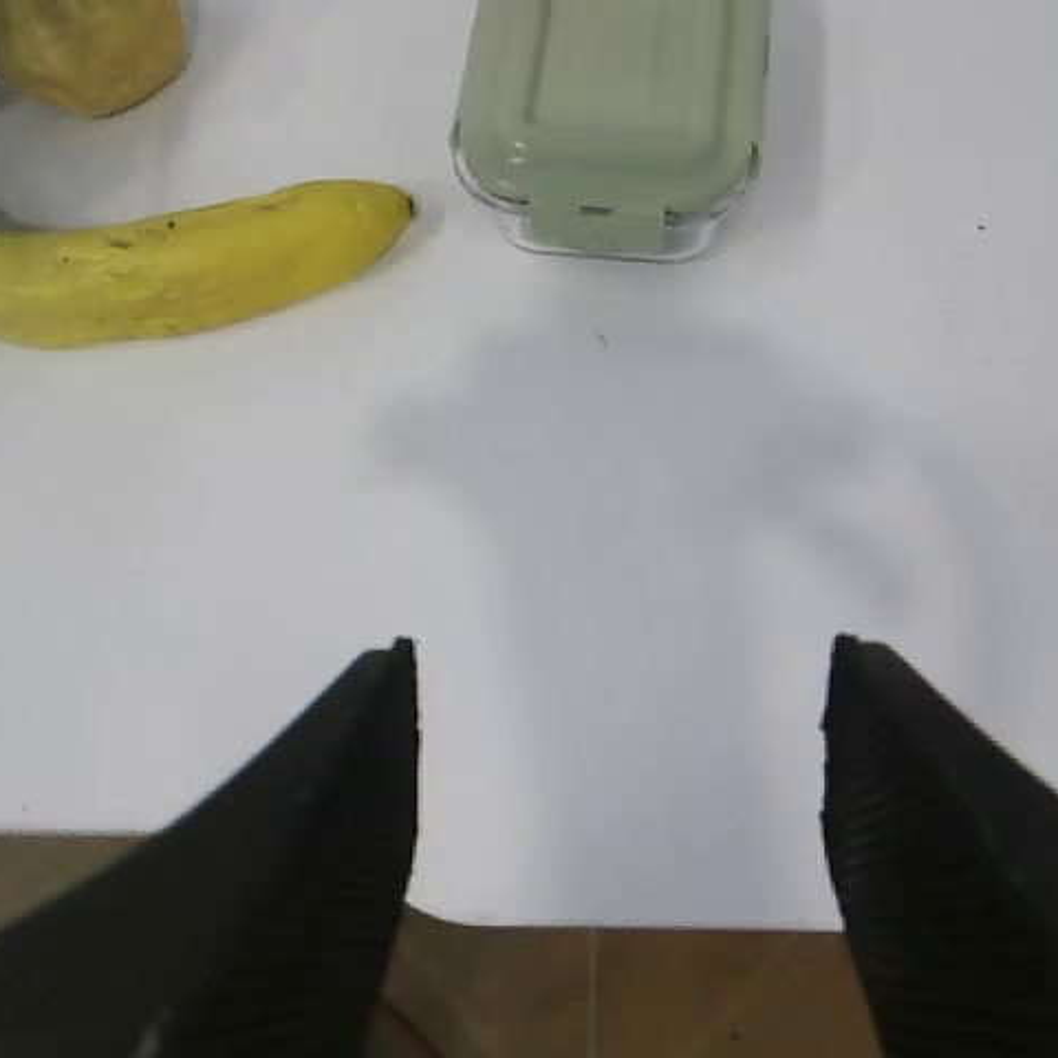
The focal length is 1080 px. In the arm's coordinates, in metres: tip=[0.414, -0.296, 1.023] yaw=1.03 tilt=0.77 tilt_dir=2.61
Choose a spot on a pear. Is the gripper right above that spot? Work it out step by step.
Pear: at (82, 49)
Going straight down, the gripper lands at: (616, 821)
Error right in the image ~ -0.193 m
Error up in the image ~ 0.274 m
Image right, in the arm's axes = (cos(yaw), sin(yaw)) = (cos(1.03), sin(1.03)) = (0.515, 0.857)
Image up, in the arm's axes = (-sin(yaw), cos(yaw)) = (-0.857, 0.515)
Move = error right * image right + error up * image up = -0.193 * (0.515, 0.857) + 0.274 * (-0.857, 0.515) = (-0.334, -0.024) m
Target = tip + move = (0.414, -0.296) + (-0.334, -0.024) = (0.080, -0.320) m
Length of the move = sqrt((-0.334)**2 + (-0.024)**2) = 0.335 m
Lined up (within 0.02 m)? 0.335 >= 0.02, so no
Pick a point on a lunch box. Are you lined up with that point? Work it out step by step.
Lunch box: at (616, 115)
Going straight down, the gripper lands at: (616, 821)
Error right in the image ~ 0.003 m
Error up in the image ~ 0.220 m
Image right, in the arm's axes = (cos(yaw), sin(yaw)) = (cos(1.03), sin(1.03)) = (0.515, 0.857)
Image up, in the arm's axes = (-sin(yaw), cos(yaw)) = (-0.857, 0.515)
Move = error right * image right + error up * image up = 0.003 * (0.515, 0.857) + 0.220 * (-0.857, 0.515) = (-0.187, 0.116) m
Target = tip + move = (0.414, -0.296) + (-0.187, 0.116) = (0.227, -0.180) m
Length of the move = sqrt((-0.187)**2 + 0.116**2) = 0.220 m
Lined up (within 0.02 m)? 0.220 >= 0.02, so no
